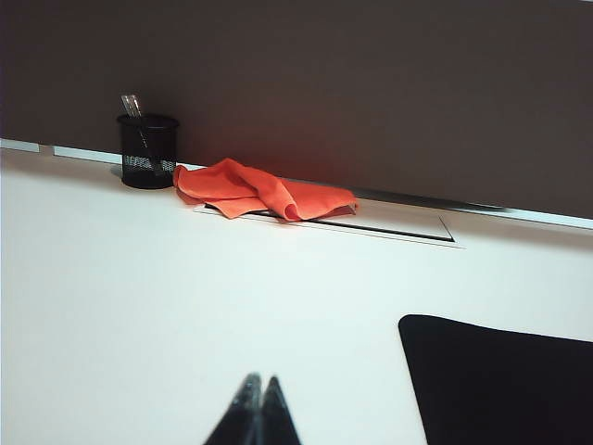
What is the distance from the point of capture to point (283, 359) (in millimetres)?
356

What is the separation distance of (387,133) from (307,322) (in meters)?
0.390

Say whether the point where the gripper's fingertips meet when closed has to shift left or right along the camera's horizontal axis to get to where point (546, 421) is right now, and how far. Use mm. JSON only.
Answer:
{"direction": "right", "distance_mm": 196}

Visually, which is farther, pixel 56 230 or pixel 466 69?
pixel 466 69

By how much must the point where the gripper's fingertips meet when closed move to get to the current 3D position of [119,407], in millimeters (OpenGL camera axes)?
(-119, -90, -199)

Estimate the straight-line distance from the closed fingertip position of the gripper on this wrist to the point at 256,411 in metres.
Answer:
0.233

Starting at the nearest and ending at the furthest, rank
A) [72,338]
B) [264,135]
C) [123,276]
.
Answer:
[72,338]
[123,276]
[264,135]

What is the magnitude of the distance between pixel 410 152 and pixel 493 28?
0.679 ft

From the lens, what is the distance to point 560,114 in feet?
2.123

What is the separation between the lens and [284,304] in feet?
1.404

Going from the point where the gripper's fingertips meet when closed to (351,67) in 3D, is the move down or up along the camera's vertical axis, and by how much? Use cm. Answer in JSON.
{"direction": "up", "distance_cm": 27.4}

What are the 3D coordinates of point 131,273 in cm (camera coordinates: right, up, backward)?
(-18.3, -5.2, -44.5)

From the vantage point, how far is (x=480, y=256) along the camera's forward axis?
588 millimetres

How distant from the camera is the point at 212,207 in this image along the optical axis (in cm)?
63.0

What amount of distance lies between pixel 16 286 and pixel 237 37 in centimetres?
44.3

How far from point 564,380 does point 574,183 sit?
0.442 metres

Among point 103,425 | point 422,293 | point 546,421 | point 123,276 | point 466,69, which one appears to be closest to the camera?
point 103,425

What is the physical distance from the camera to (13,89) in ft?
2.278

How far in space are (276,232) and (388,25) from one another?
13.26 inches

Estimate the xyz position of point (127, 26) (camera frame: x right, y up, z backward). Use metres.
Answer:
(-0.265, 0.295, -0.633)

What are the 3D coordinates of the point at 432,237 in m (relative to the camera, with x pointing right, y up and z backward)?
(0.190, -0.021, -0.626)

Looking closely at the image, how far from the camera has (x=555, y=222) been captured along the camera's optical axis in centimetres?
75.4

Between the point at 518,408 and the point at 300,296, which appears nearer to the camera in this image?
the point at 518,408

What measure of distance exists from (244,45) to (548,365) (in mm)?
564

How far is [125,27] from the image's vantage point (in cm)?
63.4

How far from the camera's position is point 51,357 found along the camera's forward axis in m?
0.326

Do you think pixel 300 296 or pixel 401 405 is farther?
pixel 300 296
